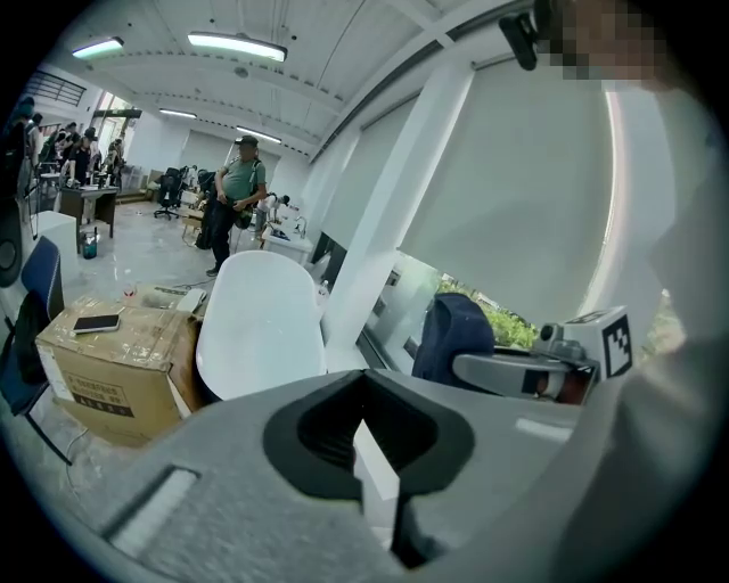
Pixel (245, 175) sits 1.40 metres from the camera.
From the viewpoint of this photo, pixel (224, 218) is 1.47 metres away.
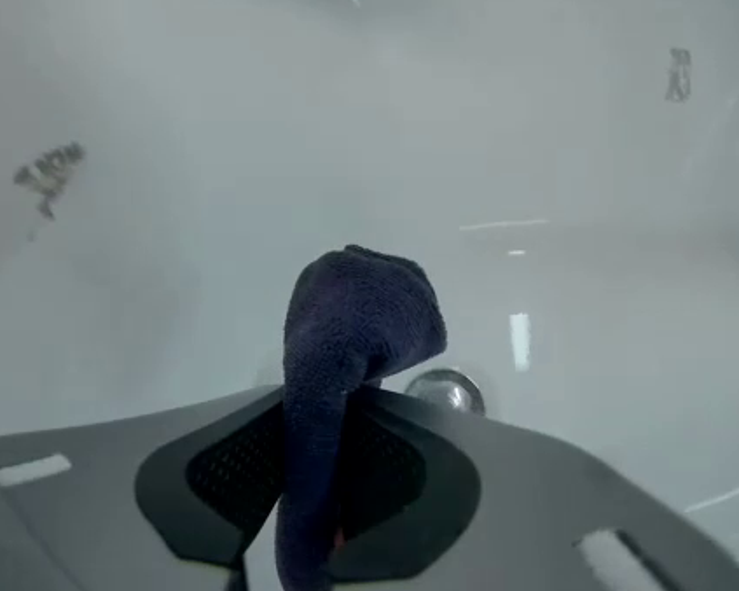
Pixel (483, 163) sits 0.24 metres from the camera.
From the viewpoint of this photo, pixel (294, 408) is 0.09 metres away.
